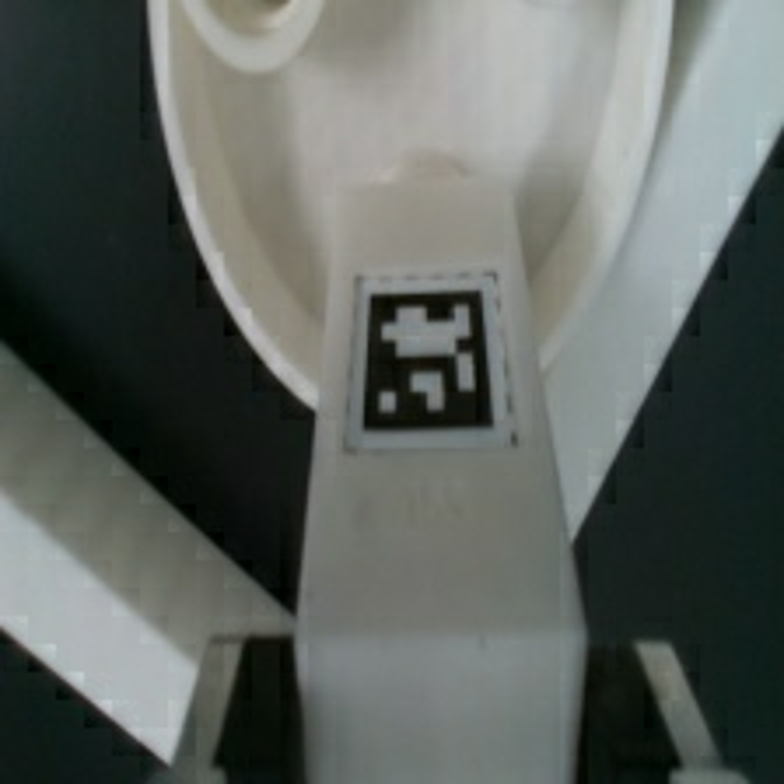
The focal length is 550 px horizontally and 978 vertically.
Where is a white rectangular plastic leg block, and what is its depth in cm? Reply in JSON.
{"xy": [442, 635], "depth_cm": 6.6}
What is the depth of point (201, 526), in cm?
16.7
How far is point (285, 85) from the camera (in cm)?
13.4
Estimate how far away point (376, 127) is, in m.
0.137
